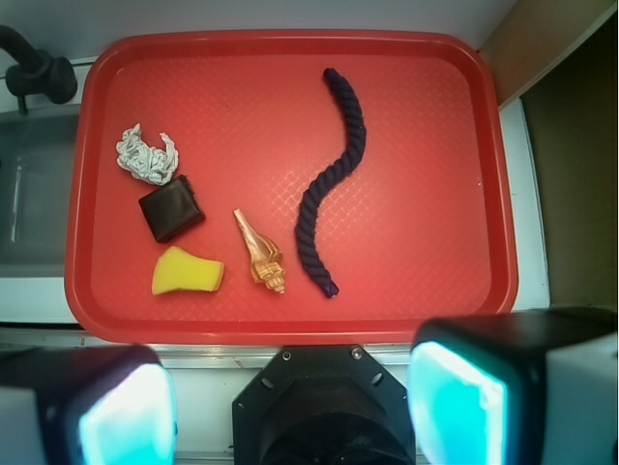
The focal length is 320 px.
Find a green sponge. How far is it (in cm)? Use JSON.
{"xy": [186, 272], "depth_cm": 25.9}
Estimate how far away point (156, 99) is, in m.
0.310
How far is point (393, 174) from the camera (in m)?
0.298
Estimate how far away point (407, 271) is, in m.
0.287
